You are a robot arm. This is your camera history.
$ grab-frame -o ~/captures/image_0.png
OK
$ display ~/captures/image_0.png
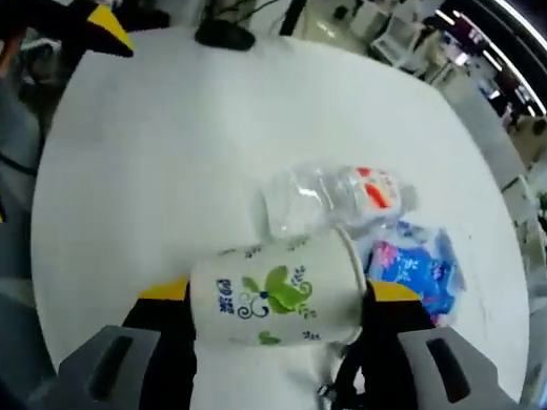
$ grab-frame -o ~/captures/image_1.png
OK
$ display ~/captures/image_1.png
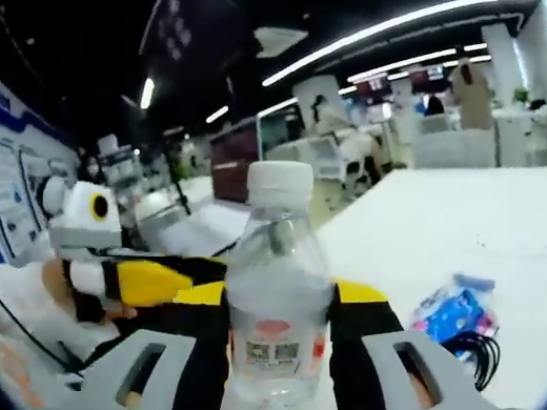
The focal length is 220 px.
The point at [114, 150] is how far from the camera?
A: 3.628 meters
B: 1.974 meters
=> A
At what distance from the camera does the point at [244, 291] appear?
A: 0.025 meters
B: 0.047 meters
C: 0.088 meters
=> C
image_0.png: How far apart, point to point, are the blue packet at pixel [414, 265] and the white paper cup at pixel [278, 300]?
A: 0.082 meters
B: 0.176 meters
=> B
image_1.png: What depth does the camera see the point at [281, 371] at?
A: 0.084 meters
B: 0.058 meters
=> A
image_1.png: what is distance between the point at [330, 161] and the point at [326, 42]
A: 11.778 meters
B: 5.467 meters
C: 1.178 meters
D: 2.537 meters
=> D
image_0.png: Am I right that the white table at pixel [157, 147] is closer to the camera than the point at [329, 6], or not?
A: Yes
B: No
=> A
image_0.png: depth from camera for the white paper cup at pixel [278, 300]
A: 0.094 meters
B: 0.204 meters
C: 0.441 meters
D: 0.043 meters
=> A
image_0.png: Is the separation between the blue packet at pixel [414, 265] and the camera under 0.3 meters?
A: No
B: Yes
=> B
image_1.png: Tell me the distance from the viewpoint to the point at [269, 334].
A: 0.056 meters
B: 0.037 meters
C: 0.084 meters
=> C
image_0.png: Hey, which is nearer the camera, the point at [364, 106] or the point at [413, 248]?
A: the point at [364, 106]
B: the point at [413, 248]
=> B
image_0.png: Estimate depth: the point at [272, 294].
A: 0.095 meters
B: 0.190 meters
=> A
